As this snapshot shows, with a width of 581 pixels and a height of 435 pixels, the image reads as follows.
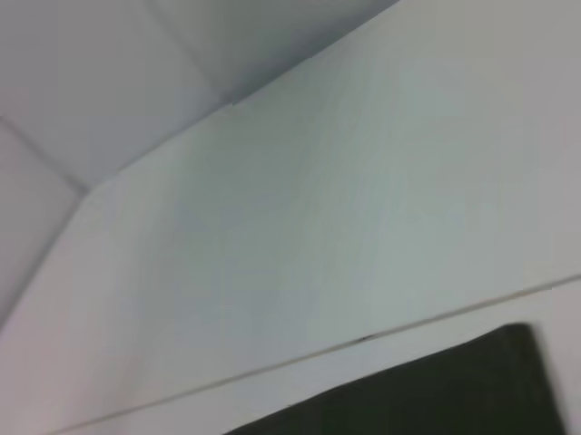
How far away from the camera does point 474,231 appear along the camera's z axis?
1.325 feet

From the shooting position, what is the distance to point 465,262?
390 millimetres

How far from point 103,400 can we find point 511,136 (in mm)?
459

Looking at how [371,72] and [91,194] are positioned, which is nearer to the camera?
[371,72]

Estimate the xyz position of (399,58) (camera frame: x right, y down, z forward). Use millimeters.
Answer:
(125, -193, 664)

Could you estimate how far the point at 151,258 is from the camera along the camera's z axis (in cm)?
71.9

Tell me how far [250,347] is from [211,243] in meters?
0.202

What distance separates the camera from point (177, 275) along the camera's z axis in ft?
2.114

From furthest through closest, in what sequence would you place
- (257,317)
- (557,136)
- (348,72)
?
1. (348,72)
2. (257,317)
3. (557,136)

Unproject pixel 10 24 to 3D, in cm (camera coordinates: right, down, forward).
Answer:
(-44.6, -30.4, 86.7)

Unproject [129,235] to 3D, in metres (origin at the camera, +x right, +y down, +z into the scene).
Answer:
(-0.249, 0.025, 0.825)

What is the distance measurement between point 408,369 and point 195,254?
14.21 inches

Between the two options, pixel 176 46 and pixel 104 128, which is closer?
pixel 176 46

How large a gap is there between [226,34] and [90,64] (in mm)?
238

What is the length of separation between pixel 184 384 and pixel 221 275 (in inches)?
5.03

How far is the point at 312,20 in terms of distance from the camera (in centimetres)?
83.0

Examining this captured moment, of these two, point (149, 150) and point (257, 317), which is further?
point (149, 150)

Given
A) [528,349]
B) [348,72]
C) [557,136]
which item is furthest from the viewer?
[348,72]

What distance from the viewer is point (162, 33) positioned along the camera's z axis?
864 millimetres

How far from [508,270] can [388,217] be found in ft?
0.435

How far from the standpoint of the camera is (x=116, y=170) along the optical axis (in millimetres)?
1072

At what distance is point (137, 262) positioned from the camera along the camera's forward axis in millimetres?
740

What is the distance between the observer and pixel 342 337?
413mm
